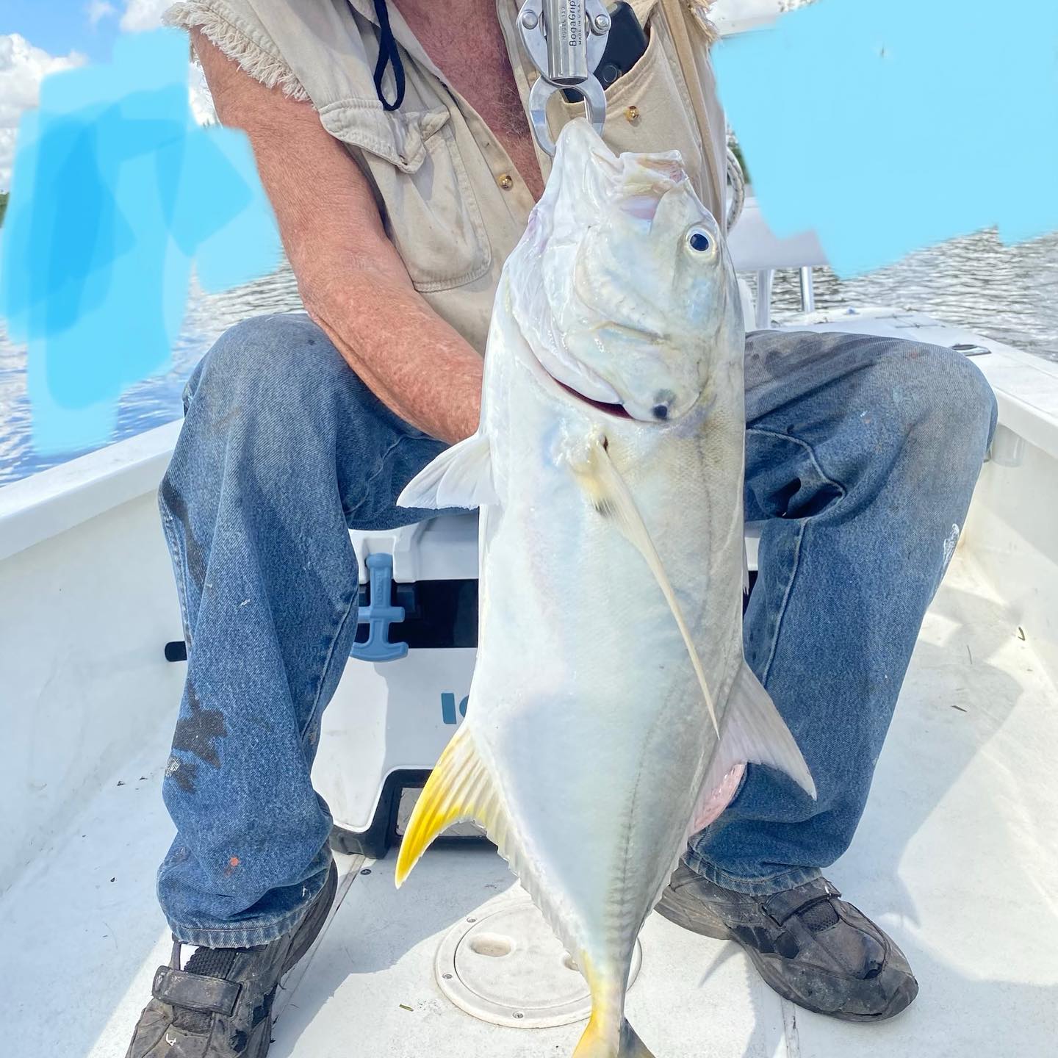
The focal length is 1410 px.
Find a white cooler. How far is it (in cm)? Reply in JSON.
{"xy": [399, 678], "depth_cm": 131.3}
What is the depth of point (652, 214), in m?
0.90
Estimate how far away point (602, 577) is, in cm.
88.8
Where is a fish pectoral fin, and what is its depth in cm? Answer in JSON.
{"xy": [635, 533], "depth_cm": 85.7}
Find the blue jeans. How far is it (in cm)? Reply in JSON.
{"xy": [348, 468], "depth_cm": 112.4}
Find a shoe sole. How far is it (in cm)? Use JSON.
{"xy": [765, 967], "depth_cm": 111.5}
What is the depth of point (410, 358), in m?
1.06
